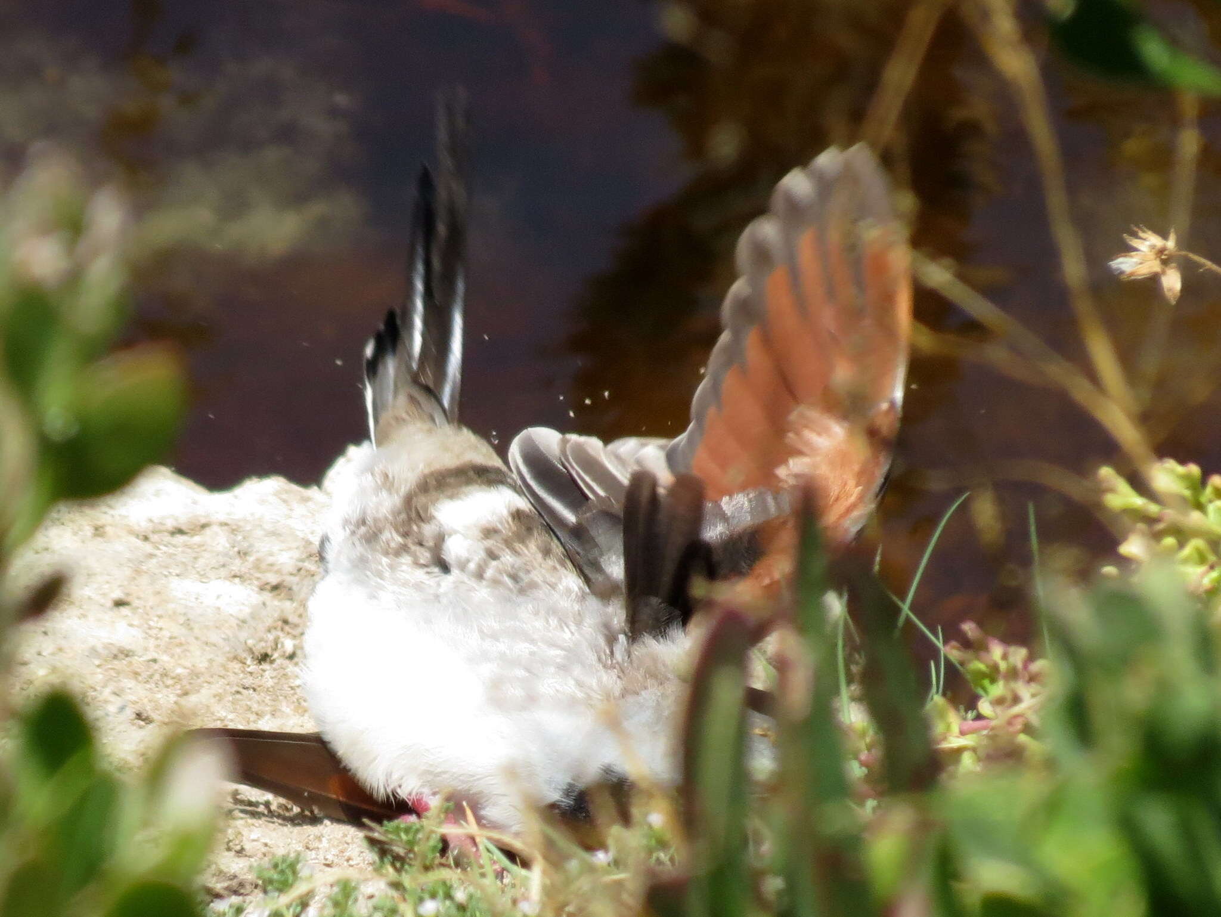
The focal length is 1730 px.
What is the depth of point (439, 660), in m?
0.381
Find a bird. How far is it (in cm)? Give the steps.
Location: (581, 526)
Edges: (288, 795), (893, 215)
Size in pixels = √((893 − 288)² + (795 − 215)²) = 838 px
Real size ≈ 18.0 cm
Depth = focal length × real size ÷ size in pixels = 1730 × 18.0 ÷ 838 = 37.2 cm
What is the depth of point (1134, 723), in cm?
18.7
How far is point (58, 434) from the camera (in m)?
0.185
